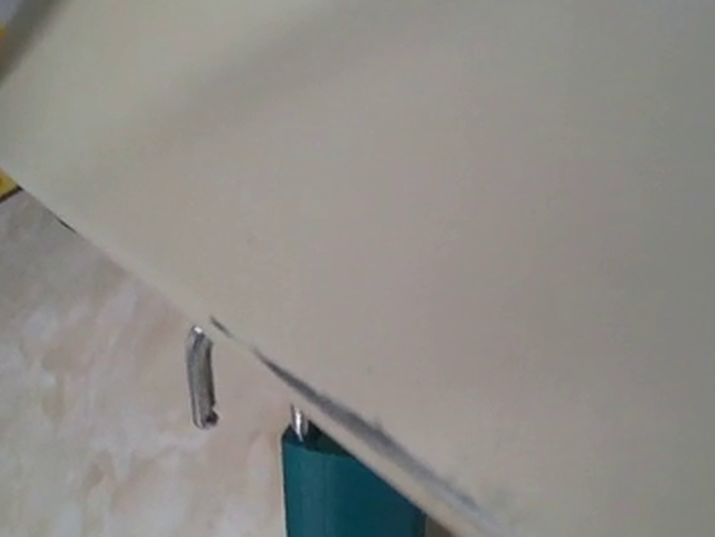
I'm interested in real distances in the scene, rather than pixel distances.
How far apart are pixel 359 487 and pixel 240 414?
90 millimetres

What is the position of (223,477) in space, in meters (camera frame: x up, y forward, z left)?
(-0.053, 0.202, 0.034)

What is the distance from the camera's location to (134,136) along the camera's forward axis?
3.95 inches

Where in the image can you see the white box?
[661, 181]

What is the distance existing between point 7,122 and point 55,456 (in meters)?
0.168

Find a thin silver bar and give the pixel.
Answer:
(201,379)

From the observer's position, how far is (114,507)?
0.780ft

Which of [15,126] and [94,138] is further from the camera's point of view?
[15,126]

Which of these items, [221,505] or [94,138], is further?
[221,505]

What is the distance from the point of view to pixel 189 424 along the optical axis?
0.741 ft

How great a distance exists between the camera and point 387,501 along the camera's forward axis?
0.415 feet

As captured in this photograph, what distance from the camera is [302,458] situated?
128 mm

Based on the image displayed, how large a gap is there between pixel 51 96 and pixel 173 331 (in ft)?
0.435

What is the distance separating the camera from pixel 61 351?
328mm

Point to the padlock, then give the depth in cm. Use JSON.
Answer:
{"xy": [349, 515], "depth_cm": 12.6}

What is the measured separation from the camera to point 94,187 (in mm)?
103

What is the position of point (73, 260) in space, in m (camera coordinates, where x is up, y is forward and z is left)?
(0.003, 0.367, 0.128)

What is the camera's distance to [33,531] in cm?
27.2

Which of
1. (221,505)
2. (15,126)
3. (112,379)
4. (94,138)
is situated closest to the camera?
(94,138)

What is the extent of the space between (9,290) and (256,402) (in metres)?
0.270
